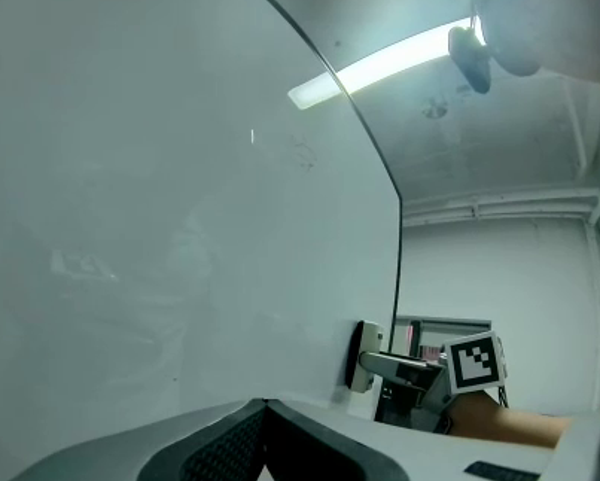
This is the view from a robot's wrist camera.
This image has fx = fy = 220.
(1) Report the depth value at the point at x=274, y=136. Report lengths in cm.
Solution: I'd say 23.5cm.
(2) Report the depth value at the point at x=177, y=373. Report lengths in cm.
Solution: I'd say 11.8cm.
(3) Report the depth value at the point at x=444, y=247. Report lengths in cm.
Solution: I'd say 243.6cm.
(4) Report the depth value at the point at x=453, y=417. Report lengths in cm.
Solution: I'd say 20.2cm.
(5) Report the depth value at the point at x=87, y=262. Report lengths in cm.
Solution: I'd say 8.9cm.
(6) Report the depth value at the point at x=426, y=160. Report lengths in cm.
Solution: I'd say 202.7cm.
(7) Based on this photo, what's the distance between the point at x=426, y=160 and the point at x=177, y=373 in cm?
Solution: About 244.3cm apart.
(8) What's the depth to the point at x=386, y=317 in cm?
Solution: Maybe 49.4cm.
